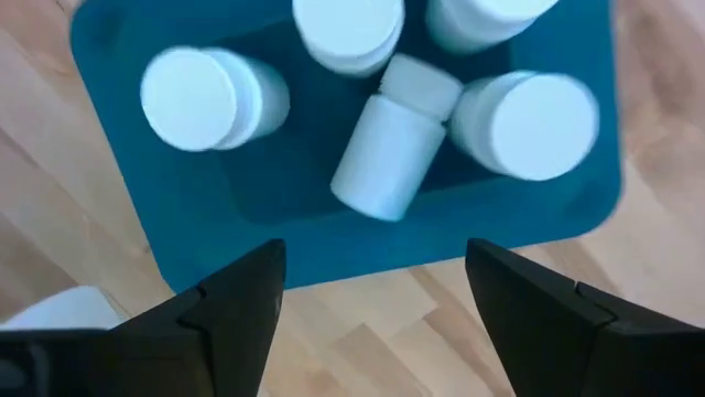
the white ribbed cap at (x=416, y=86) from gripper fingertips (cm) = 8
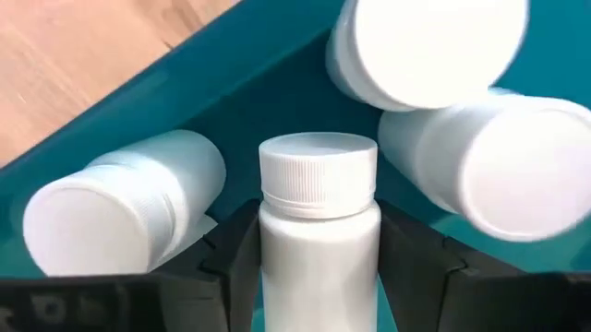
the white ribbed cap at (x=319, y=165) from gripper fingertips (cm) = 4
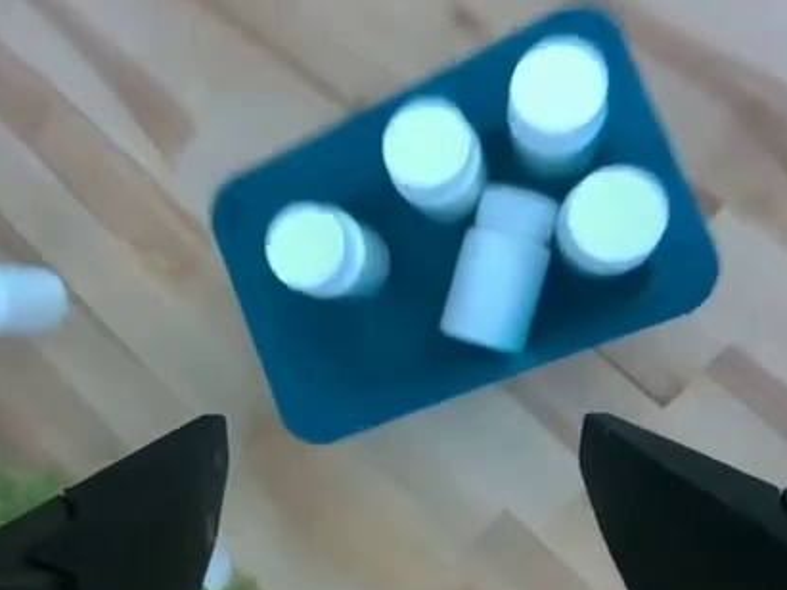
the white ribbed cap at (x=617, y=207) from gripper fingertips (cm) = 16
